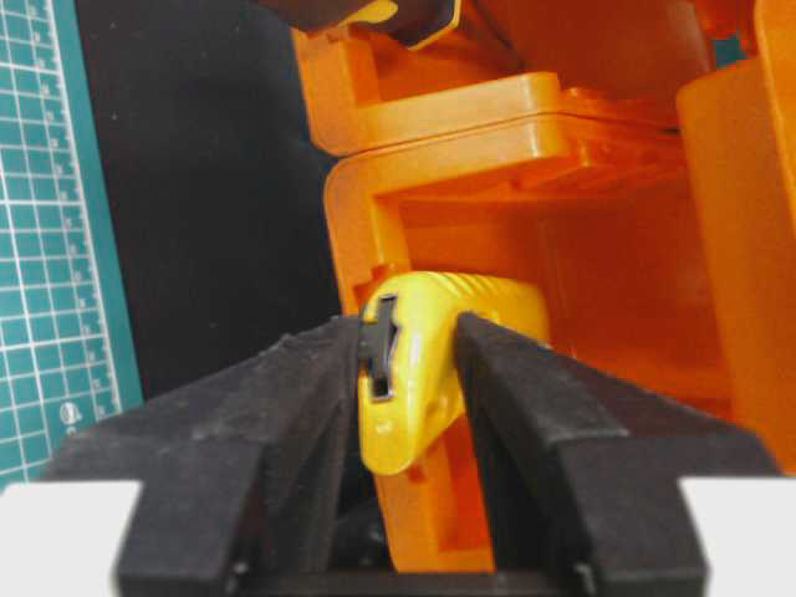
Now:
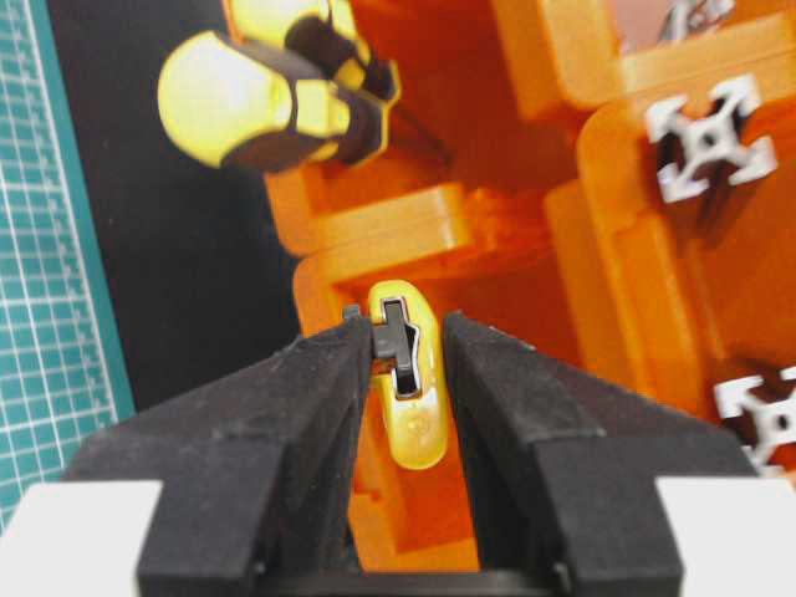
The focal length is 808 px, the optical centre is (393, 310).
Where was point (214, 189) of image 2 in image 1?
[244, 96]
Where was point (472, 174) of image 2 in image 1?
hidden
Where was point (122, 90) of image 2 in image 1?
out of view
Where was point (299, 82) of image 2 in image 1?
out of view
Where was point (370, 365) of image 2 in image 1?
moved
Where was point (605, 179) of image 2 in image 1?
[792, 52]
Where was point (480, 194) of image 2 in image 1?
[576, 93]
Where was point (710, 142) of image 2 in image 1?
out of view
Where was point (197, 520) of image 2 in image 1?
on the gripper
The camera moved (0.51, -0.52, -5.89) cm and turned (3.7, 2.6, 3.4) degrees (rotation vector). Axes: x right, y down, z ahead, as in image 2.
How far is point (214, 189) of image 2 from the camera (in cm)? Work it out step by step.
Match in image 1: (244, 96)
Lens distortion: small
Corrected for the turn = (244, 96) rotated by (-3.7, -2.6, -3.4) degrees = (197, 159)
Disparity in y = 159 − 189 = -30 px
Pixels from centre = 159 − 310 = -151 px
Depth = (focal length × move down − pixels from centre × move ahead) / disparity = (808 × (-0.52) − (-151) × (-5.89)) / (-30) = (-420.16 − 889.39) / (-30) = -1309.55 / (-30) = 43.7 cm
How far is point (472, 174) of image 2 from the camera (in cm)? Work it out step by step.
Match in image 1: hidden, so can't triangulate
Depth ≈ 38.1 cm
